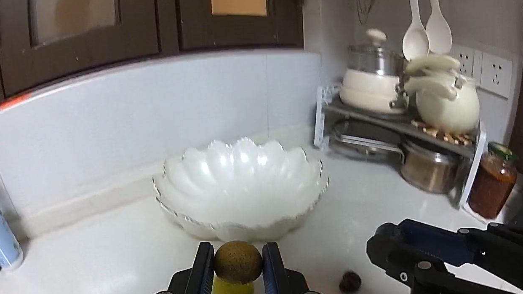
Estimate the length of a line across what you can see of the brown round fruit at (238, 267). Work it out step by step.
Real span ≈ 2.0 cm
Opposite edges: (238, 241), (238, 283)
Apparent span = 283 - 241 = 42 px
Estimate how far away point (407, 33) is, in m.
0.42
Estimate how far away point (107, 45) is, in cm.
40.5
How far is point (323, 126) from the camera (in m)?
0.61
